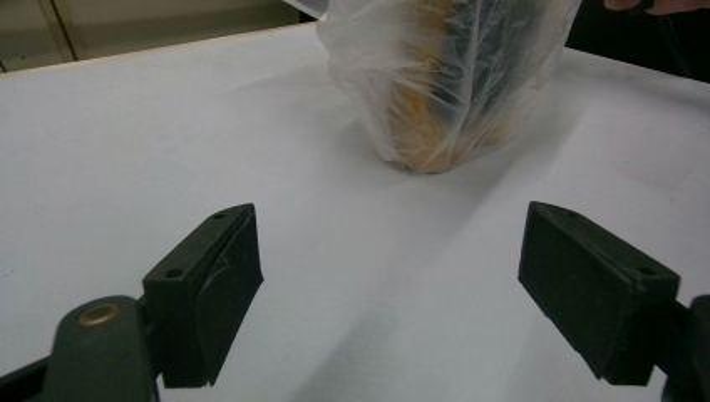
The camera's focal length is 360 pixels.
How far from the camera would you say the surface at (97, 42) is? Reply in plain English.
Close to 1.285m.
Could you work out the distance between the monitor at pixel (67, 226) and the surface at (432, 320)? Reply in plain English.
I can't spot any monitor.
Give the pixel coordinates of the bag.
(444, 76)
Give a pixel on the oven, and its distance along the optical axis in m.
I don't see the oven anywhere in the frame.
